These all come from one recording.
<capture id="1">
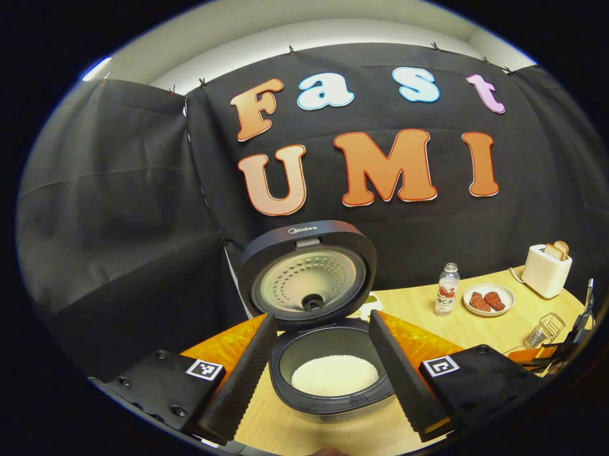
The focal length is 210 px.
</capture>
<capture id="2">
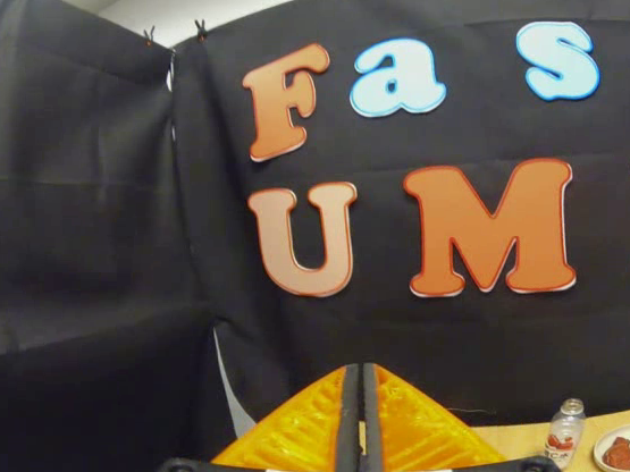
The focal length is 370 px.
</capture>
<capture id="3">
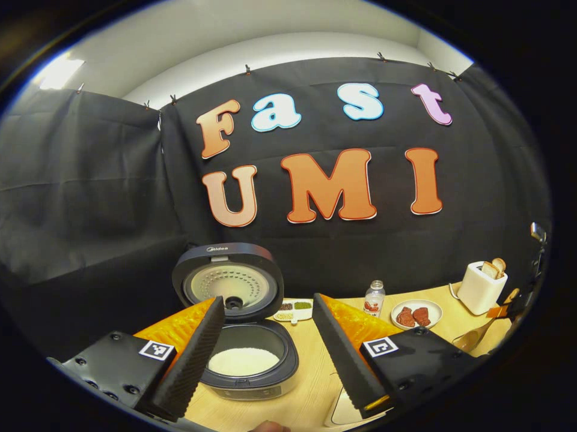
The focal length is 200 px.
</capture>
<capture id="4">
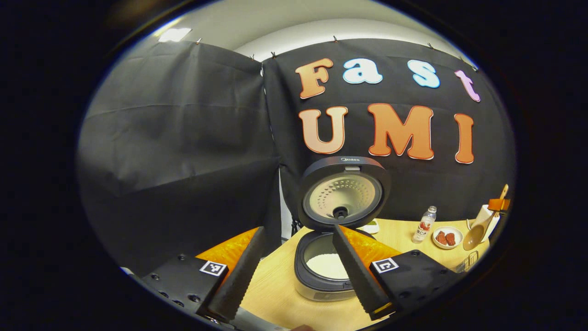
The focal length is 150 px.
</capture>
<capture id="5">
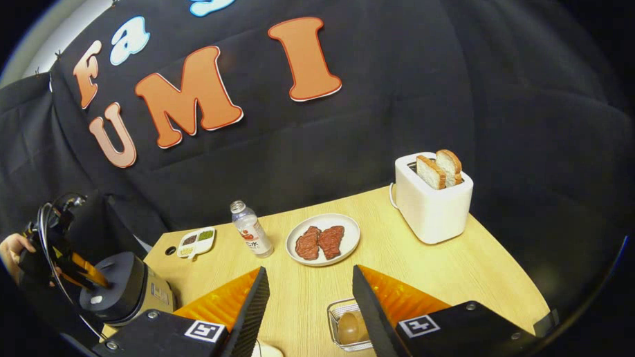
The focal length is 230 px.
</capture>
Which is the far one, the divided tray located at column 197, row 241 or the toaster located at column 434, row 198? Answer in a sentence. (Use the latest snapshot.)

I'd go with the divided tray.

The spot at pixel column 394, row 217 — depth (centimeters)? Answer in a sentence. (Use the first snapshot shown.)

The camera is 69.6 cm from the spot at pixel column 394, row 217.

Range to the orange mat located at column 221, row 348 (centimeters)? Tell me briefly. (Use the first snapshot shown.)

About 9.2 cm.

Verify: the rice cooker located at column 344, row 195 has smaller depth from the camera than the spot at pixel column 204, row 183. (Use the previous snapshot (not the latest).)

Yes

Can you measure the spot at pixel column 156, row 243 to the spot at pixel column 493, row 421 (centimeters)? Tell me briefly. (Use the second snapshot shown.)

Looks like 102.4 cm.

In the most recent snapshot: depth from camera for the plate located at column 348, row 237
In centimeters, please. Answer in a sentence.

It's roughly 57.1 cm from the lens.

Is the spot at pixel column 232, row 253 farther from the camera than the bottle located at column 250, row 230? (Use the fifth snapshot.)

Yes

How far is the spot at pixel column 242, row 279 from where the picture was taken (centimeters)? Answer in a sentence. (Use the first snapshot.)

The spot at pixel column 242, row 279 sits about 28.3 cm away.

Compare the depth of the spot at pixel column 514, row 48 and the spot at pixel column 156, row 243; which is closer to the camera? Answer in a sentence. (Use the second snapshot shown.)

The spot at pixel column 514, row 48 is closer.

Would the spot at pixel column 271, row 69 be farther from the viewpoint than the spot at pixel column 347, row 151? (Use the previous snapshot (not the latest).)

Yes

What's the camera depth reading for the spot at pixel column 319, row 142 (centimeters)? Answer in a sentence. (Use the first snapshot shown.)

I'd say 71.4 cm.

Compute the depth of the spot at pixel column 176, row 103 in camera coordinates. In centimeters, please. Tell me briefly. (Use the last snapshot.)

Depth: 58.6 cm.

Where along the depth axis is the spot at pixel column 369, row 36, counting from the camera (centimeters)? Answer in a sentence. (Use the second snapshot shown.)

The depth is 79.3 cm.

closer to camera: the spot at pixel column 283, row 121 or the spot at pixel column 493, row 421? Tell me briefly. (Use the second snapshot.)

the spot at pixel column 493, row 421

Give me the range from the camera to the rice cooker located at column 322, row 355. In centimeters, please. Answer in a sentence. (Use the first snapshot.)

That's 39.2 cm.

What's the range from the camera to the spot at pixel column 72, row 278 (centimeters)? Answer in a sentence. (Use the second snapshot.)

Its depth is about 70.6 cm.

